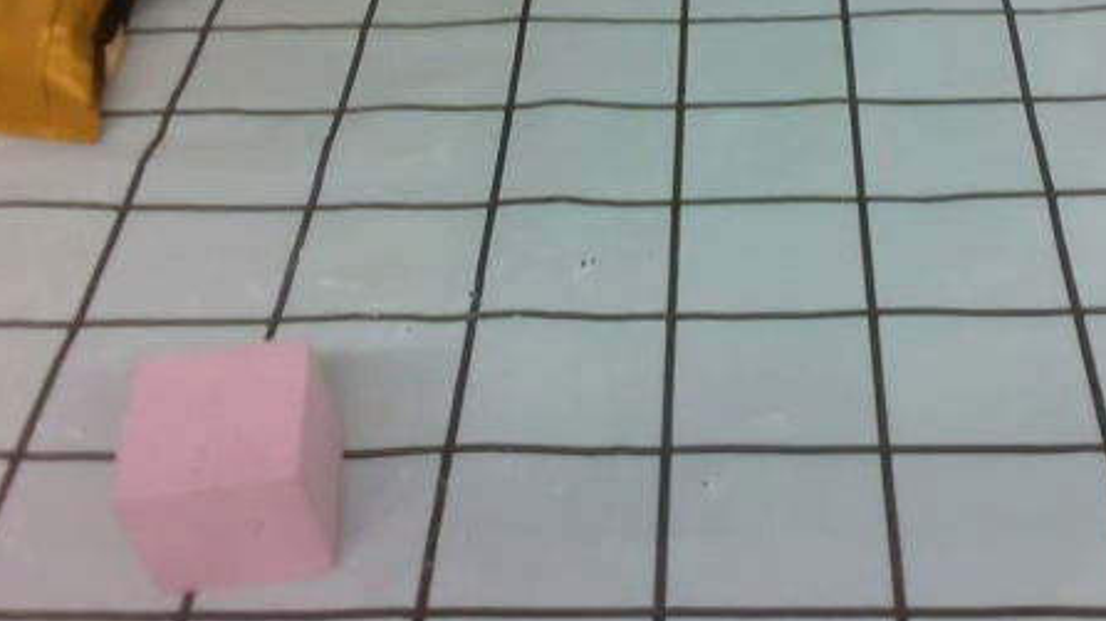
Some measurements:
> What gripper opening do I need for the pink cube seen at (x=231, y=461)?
2.0 inches
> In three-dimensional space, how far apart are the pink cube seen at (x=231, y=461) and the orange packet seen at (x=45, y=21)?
6.6 inches
